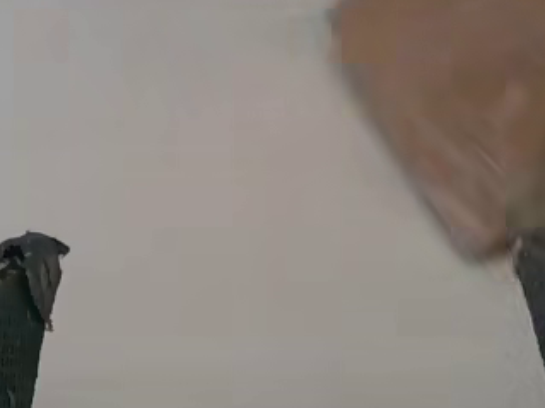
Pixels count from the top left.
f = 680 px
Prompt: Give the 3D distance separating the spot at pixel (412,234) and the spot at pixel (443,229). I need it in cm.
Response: Best guess: 1.0 cm.

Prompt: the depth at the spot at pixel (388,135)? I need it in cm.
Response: About 21.6 cm.

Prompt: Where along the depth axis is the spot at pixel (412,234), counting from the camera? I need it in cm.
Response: I'd say 18.4 cm.

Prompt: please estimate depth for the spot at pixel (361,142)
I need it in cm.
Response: It's 21.3 cm away.

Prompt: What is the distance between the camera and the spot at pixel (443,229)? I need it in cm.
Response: Around 18.8 cm.

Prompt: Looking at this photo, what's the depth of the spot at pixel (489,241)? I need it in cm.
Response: About 18.0 cm.

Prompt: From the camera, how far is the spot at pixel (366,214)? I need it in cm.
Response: Close to 19.0 cm.

